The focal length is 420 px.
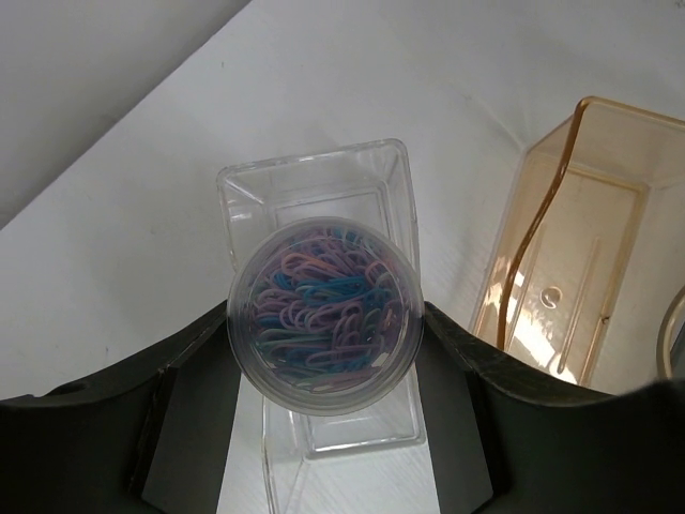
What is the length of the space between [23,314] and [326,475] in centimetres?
20.0

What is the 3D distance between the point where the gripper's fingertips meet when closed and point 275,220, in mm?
100

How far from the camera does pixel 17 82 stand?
0.200m

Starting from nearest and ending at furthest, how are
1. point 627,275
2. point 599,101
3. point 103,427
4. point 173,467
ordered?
point 103,427 → point 173,467 → point 599,101 → point 627,275

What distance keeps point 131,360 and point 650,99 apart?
0.914ft

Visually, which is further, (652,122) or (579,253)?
(579,253)

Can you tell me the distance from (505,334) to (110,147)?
0.813 ft

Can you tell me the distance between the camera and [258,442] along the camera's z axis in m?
0.238

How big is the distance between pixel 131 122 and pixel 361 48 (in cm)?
13.8

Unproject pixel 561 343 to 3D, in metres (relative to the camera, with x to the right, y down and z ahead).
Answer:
(0.119, 0.044, 0.230)

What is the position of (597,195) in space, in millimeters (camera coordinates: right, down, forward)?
(139, -37, 228)

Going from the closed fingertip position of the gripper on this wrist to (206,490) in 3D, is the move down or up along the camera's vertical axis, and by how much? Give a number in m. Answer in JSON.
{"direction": "down", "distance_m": 0.042}

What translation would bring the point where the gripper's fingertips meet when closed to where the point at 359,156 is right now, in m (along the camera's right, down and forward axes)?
(0.013, -0.075, 0.083)

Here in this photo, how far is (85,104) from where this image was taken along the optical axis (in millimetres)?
235

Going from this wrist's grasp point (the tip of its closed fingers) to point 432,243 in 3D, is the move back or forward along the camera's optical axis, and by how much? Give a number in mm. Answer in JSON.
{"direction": "forward", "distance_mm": 84}

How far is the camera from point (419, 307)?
0.128m

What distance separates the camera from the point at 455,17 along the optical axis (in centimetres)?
23.3

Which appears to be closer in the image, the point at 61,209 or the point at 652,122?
the point at 652,122

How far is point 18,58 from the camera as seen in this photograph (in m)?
0.191

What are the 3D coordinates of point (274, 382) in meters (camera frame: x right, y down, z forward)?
(-0.021, 0.036, 0.124)

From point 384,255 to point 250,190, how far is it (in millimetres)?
130

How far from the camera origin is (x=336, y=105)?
0.771 feet

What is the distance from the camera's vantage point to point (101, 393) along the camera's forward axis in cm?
7.0

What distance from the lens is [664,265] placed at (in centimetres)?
22.8

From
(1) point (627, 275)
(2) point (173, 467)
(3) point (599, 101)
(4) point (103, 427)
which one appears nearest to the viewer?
(4) point (103, 427)

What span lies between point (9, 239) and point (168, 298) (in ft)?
0.332
